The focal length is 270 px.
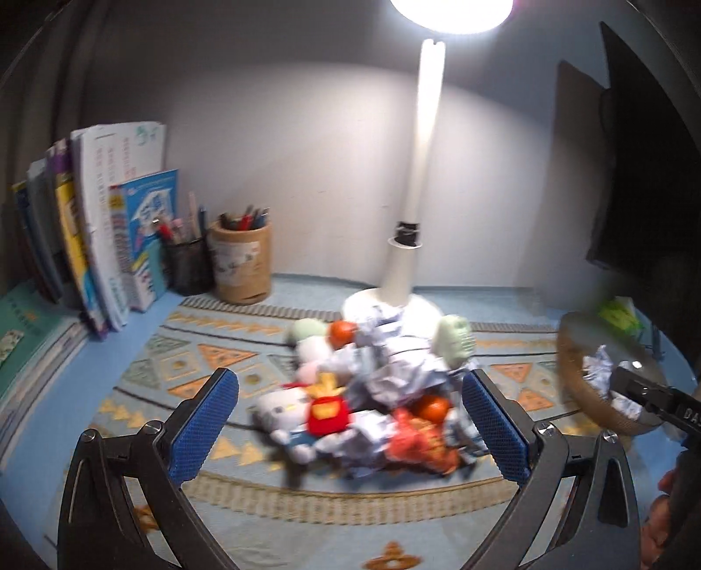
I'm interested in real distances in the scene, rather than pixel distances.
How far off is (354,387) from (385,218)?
292mm

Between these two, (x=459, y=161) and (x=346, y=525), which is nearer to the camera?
(x=346, y=525)

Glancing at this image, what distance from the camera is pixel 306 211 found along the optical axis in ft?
1.408

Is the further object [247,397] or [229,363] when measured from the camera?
[229,363]

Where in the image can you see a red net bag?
[416,443]

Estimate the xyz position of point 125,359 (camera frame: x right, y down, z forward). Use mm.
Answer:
(-297, 89, 260)

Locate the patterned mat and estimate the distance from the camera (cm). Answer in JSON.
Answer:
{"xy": [184, 364], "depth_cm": 28.1}

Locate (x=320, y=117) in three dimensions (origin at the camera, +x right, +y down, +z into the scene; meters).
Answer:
(-0.042, -0.272, 0.353)

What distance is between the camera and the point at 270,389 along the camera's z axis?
276 mm

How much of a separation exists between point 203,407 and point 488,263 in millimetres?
514

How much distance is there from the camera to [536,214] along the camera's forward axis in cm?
41.2

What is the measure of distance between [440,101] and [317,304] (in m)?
0.392

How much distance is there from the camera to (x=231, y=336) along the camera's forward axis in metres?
0.341

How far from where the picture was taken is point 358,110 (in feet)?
1.137

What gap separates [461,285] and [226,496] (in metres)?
0.496

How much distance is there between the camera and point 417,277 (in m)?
0.484

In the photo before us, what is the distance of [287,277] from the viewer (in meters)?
0.487

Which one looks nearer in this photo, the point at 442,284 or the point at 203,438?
the point at 203,438

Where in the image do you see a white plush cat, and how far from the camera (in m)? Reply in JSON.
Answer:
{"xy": [285, 412], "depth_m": 0.213}

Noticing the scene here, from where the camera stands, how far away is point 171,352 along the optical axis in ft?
0.959
